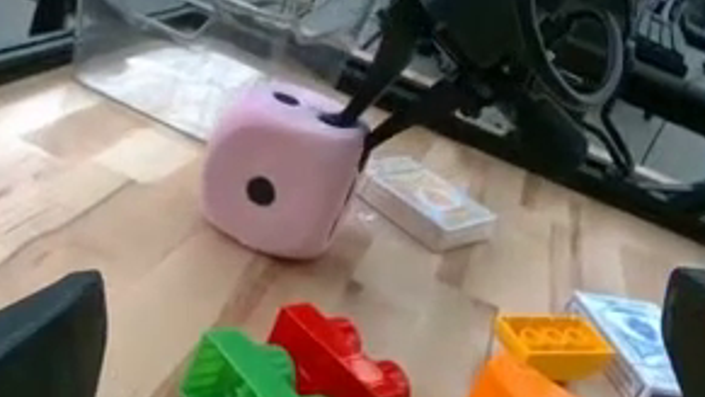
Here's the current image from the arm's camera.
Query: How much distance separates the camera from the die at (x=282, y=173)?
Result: About 0.427 metres.
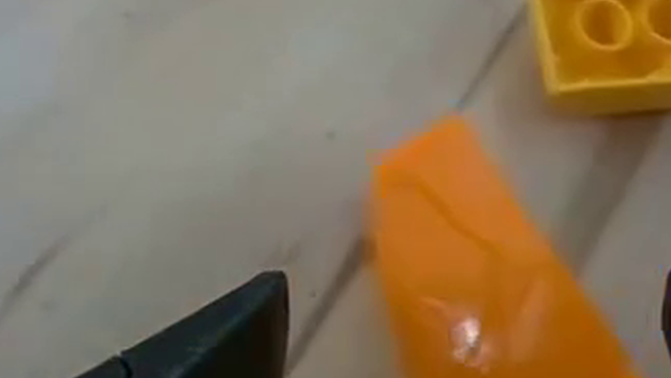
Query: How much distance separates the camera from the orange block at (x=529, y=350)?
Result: About 0.114 metres.
